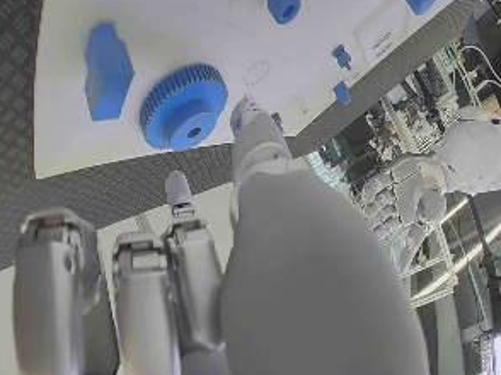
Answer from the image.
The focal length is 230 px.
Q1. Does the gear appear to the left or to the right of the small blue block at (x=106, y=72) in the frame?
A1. right

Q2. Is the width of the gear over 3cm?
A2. yes

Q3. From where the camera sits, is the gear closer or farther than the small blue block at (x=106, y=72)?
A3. farther

